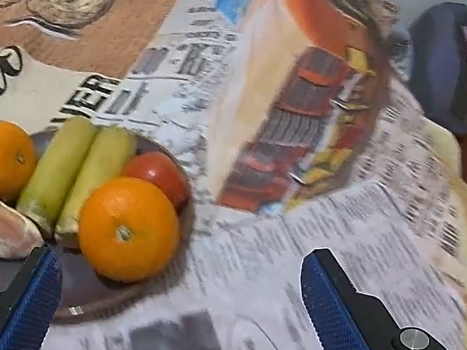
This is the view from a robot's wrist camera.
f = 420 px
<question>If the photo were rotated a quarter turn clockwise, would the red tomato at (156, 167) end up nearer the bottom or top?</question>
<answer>top</answer>
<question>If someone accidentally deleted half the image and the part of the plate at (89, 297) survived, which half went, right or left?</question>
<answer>right</answer>
